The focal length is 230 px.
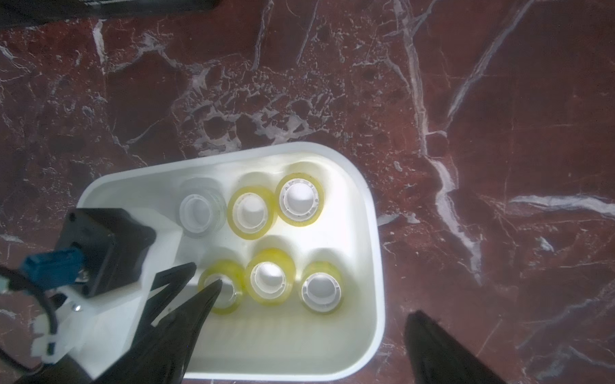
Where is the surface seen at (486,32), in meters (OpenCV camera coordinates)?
(0.143, -0.119, 0.191)

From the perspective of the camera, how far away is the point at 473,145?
202mm

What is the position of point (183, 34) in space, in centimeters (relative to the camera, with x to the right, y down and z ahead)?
(-12.2, -14.5, 22.0)

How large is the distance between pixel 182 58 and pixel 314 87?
13.6 centimetres

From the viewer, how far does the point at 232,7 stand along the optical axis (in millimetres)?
211

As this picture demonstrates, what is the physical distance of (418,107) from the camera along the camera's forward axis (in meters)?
0.204

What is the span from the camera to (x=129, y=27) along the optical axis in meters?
0.225

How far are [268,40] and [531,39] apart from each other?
8.38 inches

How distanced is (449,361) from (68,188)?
37.8cm

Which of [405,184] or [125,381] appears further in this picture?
[405,184]

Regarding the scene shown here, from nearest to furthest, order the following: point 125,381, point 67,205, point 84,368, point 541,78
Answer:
point 125,381
point 84,368
point 541,78
point 67,205

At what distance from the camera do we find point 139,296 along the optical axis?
5.42 inches

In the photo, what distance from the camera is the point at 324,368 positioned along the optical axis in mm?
166

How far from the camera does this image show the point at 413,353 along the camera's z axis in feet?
0.304

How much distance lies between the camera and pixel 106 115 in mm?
240

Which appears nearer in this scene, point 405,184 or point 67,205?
point 405,184

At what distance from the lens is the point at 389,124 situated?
0.208 metres

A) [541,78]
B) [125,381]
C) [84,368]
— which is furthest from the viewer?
[541,78]

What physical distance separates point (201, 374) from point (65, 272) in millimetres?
122

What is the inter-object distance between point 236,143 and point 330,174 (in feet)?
0.320

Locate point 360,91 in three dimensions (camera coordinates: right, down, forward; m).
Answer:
(0.046, -0.084, 0.208)

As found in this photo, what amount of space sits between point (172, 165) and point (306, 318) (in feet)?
0.556
